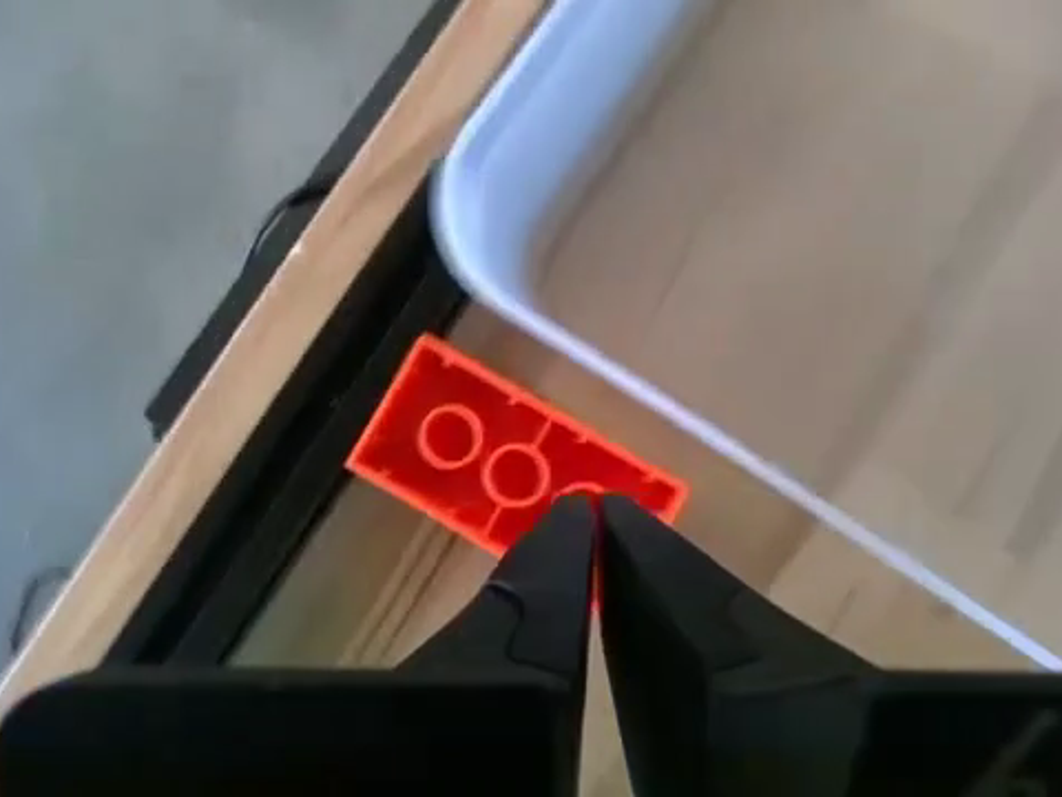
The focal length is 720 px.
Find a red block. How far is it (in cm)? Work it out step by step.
Location: (505, 461)
Opposite edges: (476, 544), (555, 410)
Span in pixels = √((555 - 476)² + (544 - 410)²) = 156 px
Physical span ≈ 3.1 cm
Distance from the camera = focal length × physical span / span in pixels = 720 × 3.1 / 156 = 14.3 cm
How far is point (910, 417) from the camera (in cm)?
15.7
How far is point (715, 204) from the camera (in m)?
0.163
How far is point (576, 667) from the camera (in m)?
0.060
